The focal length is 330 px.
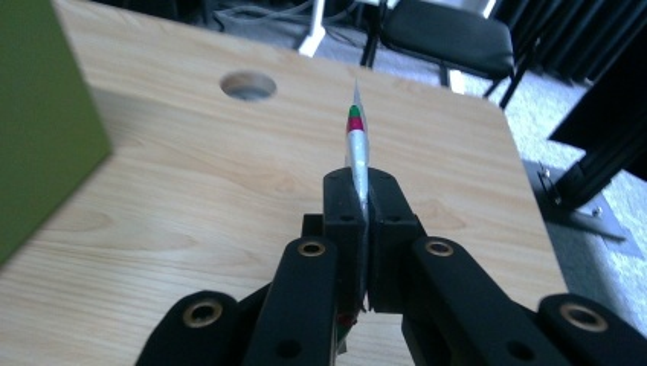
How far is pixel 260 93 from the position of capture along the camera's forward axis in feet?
1.046

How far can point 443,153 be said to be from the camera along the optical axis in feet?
0.908

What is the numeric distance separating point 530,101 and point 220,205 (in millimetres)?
1945

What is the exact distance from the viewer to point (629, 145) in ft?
3.125

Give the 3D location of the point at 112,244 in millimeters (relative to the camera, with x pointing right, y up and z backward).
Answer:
(-114, -34, -178)

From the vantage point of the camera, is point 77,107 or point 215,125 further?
point 215,125

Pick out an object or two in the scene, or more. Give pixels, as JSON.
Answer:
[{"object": "thin sachet", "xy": [356, 144]}]

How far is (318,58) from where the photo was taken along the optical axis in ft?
1.166

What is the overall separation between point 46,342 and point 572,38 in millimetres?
2454

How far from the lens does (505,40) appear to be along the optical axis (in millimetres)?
985

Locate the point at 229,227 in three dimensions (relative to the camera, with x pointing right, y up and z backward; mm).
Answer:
(-55, -27, -196)

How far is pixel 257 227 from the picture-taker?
199 mm

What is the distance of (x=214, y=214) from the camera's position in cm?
20.1

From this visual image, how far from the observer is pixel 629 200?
128.7 cm

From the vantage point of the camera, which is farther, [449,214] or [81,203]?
[449,214]

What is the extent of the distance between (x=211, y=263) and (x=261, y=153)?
93mm

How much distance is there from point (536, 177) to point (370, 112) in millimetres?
1223

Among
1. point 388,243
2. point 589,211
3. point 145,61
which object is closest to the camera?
point 388,243
